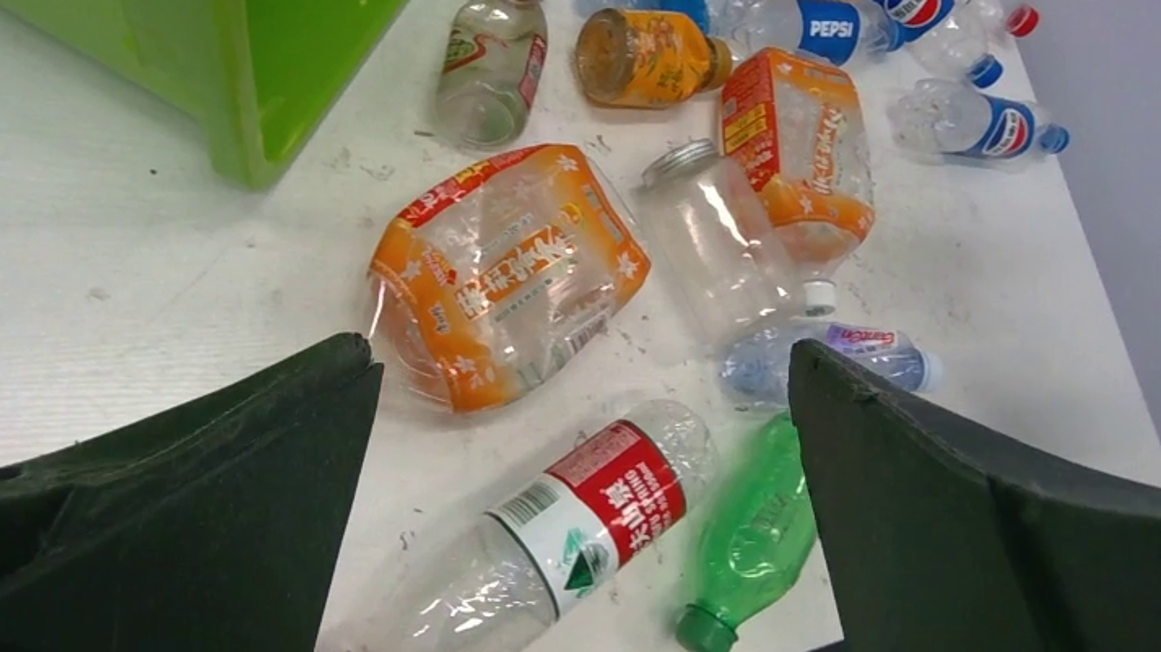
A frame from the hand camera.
depth reading for the orange label @ (470, 286) (cm) = 37.3
closer one (the green bottle @ (756, 542), the orange bottle @ (647, 59)) = green bottle
true width of the orange label @ (470, 286) (cm) = 12.9
